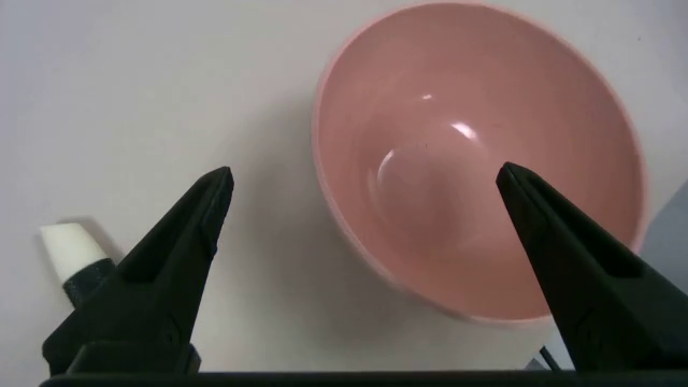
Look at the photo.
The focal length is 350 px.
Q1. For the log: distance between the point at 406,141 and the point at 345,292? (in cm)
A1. 9.9 centimetres

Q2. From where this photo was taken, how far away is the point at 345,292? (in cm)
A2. 20.3 centimetres

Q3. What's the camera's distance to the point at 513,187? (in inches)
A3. 4.5 inches

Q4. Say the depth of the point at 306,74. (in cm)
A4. 24.2 centimetres

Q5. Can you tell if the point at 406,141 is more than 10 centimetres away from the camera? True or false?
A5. true

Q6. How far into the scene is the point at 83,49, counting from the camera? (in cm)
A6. 22.9 centimetres

